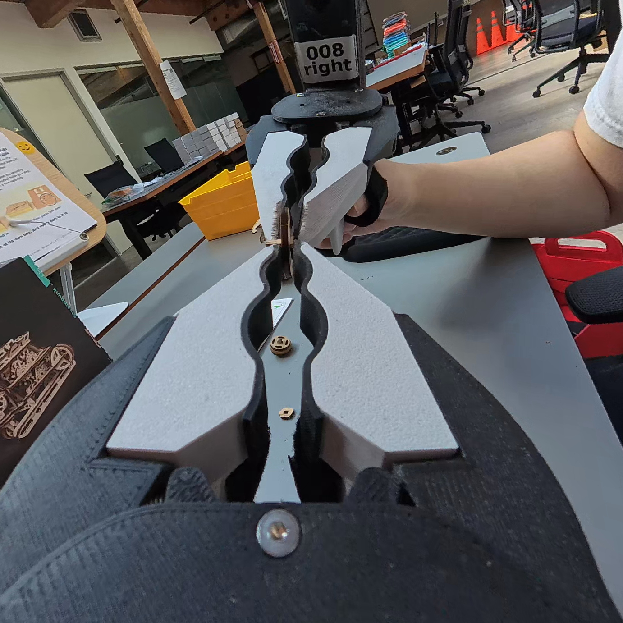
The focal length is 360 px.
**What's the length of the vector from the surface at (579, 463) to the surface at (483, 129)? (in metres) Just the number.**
3.541

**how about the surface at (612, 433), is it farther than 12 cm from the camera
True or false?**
true

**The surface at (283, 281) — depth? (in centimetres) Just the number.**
47.4

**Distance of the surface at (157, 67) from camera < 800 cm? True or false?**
true

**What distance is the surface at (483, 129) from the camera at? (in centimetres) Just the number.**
305.0

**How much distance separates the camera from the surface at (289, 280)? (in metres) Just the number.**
0.469

